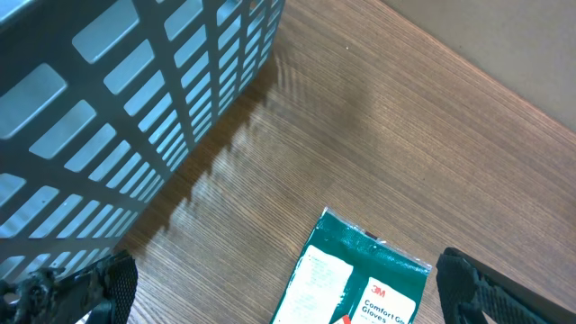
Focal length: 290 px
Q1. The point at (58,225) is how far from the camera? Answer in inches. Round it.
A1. about 6 in

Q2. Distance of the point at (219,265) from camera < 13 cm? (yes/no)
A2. no

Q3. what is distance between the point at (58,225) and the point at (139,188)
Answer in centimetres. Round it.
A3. about 7 cm

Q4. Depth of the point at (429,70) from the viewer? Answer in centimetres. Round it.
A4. about 42 cm

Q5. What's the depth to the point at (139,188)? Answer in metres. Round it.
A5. about 0.23 m

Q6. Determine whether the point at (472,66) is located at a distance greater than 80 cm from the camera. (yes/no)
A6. no

